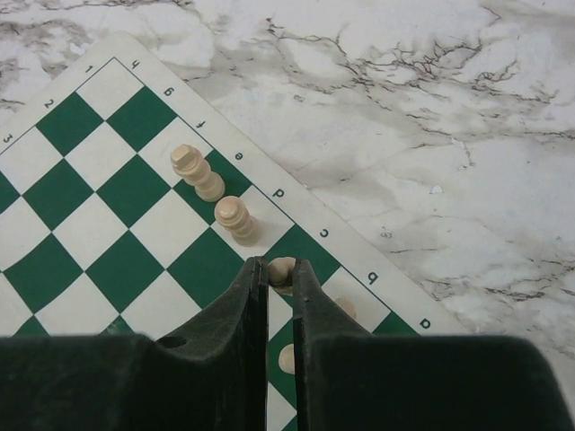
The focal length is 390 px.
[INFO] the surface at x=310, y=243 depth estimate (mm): 230
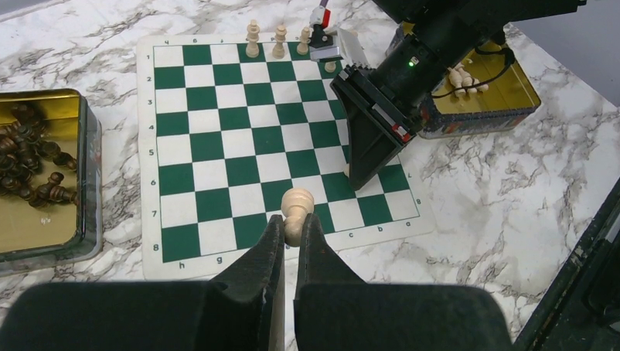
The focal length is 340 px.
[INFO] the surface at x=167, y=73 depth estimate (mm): 441
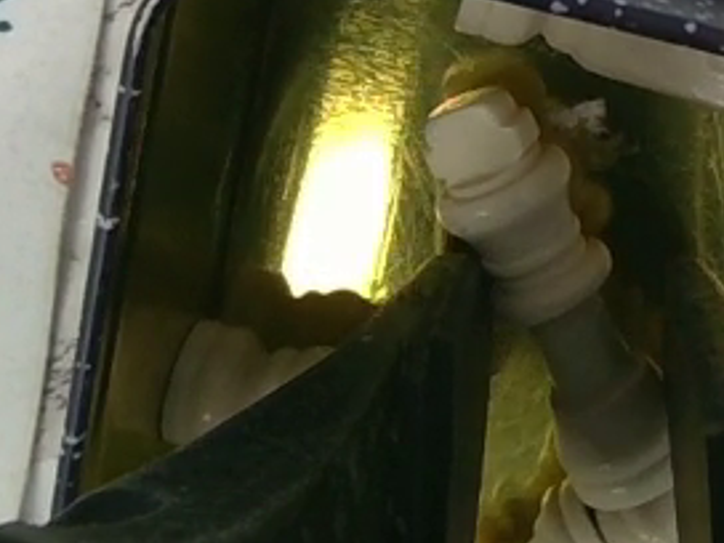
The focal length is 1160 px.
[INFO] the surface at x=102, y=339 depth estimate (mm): 108
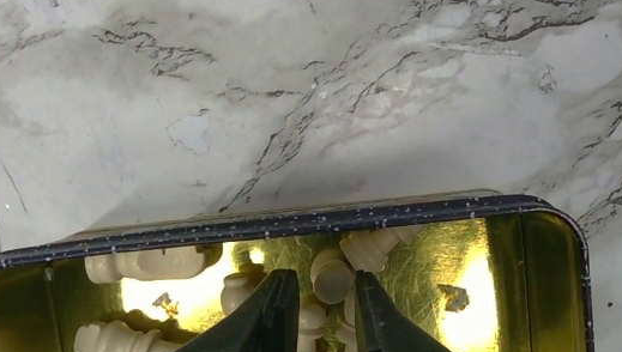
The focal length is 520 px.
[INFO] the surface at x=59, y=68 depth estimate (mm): 191
